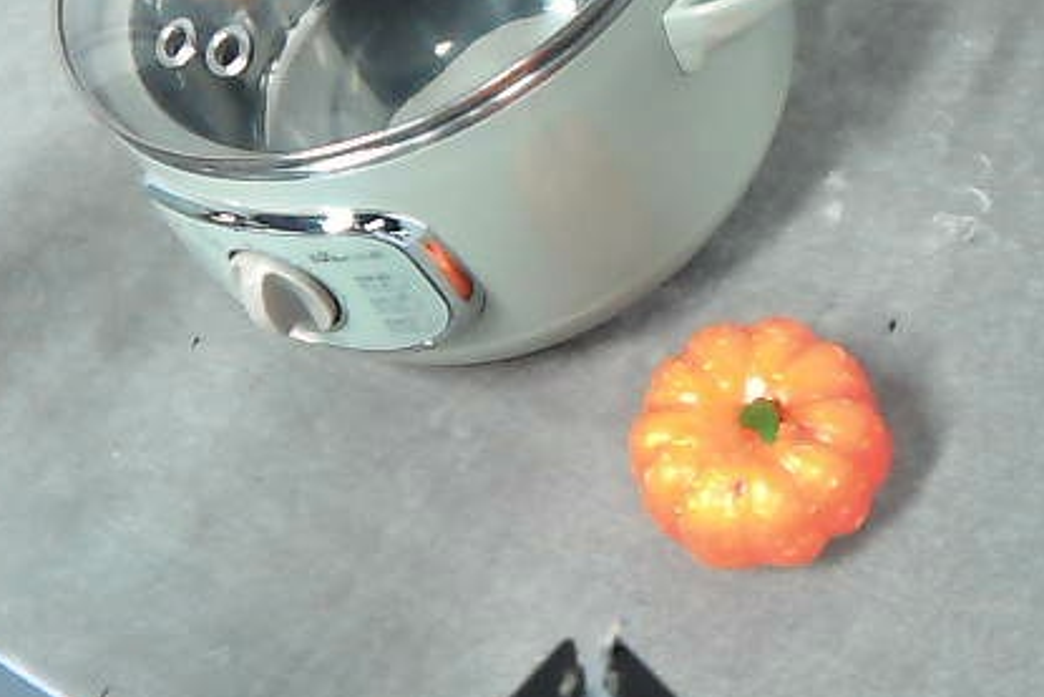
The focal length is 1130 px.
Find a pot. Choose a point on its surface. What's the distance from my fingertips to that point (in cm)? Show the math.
Where the fingertips would meet: at (590, 668), depth ≈ 13.4 cm
Pot: at (496, 124), depth ≈ 32.6 cm
Forward = object depth − fingertip depth = 32.6 − 13.4 = 19.2 cm
Right of the fingertips ≈ -2.7 cm
Down from the fingertips ≈ -11.9 cm
Straight-line distance = √(forward² + right² + down²) = √(19.2² + (-2.7)² + (-11.9)²) = 22.7 cm
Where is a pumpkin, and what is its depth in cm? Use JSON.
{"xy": [758, 441], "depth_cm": 34.6}
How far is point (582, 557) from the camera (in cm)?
40.3
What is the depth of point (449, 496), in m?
0.43
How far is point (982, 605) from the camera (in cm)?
35.3
